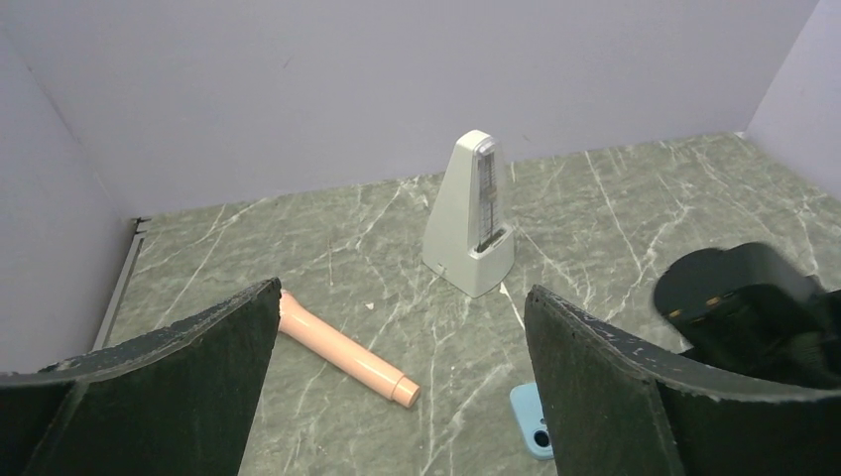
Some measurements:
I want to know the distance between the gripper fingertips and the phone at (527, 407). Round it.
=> 0.35 m.
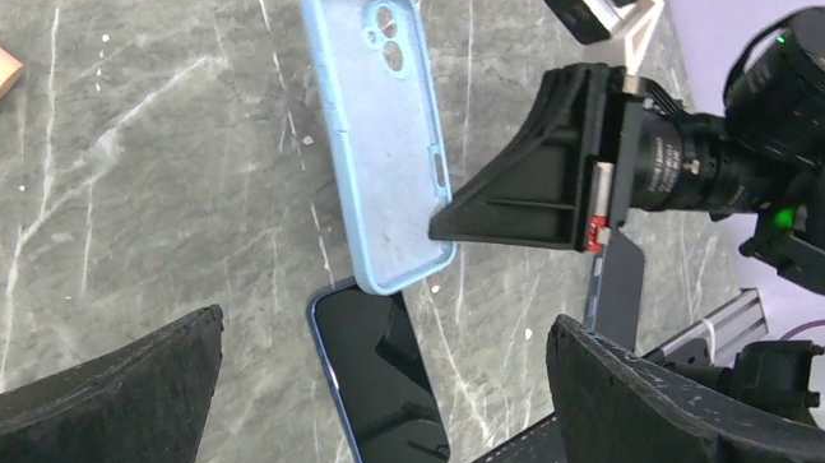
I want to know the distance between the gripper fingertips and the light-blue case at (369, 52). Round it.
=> 0.18 m.
